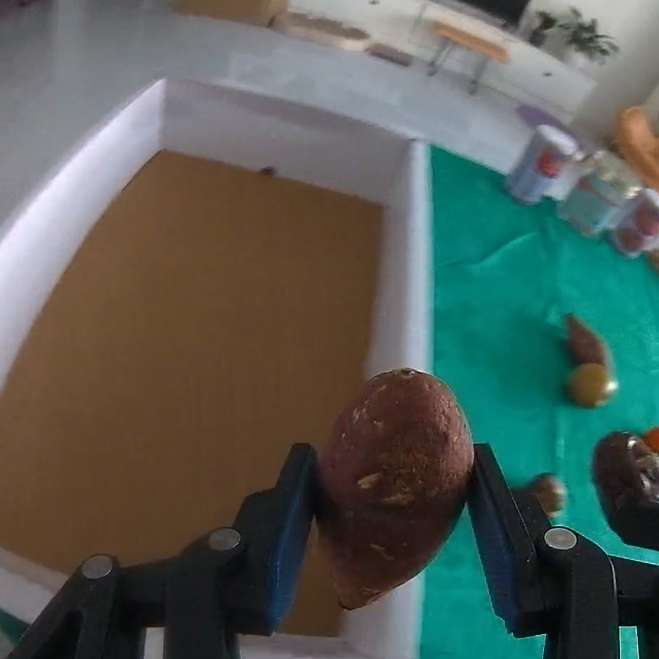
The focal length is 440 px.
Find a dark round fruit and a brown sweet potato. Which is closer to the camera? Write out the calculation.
Dark round fruit: pixel (618, 466), depth ≈ 16.0 cm
Brown sweet potato: pixel (394, 484), depth ≈ 9.7 cm
Compare the depths: 9.7 < 16.0
Answer: brown sweet potato
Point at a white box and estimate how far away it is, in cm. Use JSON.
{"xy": [419, 271], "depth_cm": 30.9}
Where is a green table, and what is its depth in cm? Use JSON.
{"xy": [508, 313], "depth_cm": 46.8}
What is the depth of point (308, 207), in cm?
44.7
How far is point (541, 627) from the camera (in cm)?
6.3
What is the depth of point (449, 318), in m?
0.434
